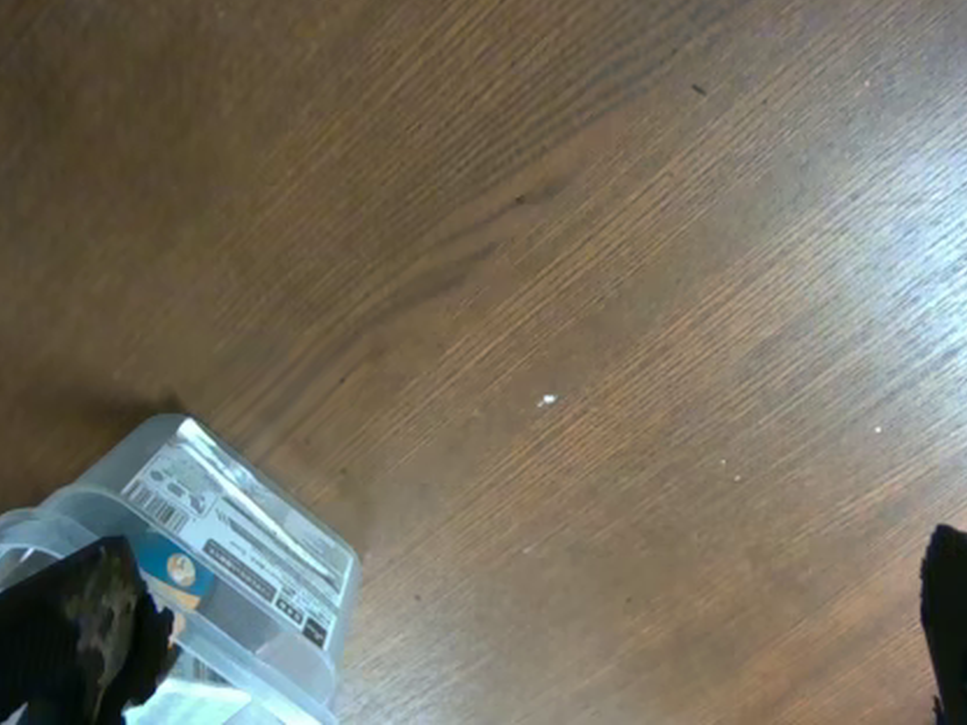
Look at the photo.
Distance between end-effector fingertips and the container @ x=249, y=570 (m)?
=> 0.206 m
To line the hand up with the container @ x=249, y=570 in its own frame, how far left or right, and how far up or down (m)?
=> left: 0.092 m, then down: 0.128 m
